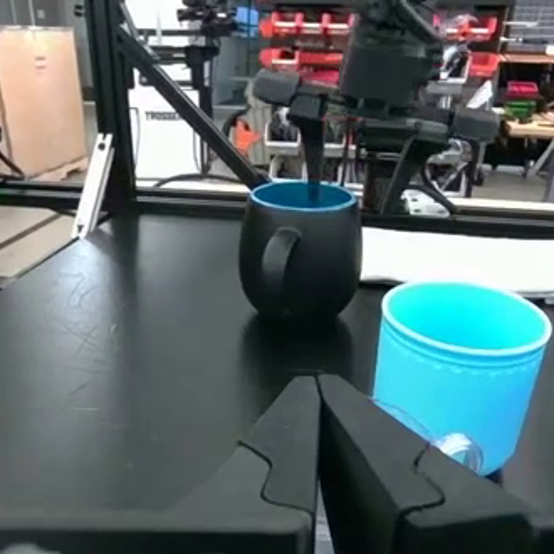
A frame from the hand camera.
If someone at the camera is told to take the rightmost of the two, which do they pick, the light-blue cup or the navy mug?
1. the light-blue cup
2. the navy mug
1.
If a gradient fades the image to black at its bottom edge, which of the light-blue cup or the navy mug would be dimmed more?
1. the light-blue cup
2. the navy mug
1.
If motion from the light-blue cup's position to the navy mug's position continued one more equal step, would it end up to the left or right of the navy mug?
1. right
2. left
2.
After rotating the image 180 degrees, would the navy mug be shown higher than the light-blue cup?
1. no
2. yes
1.
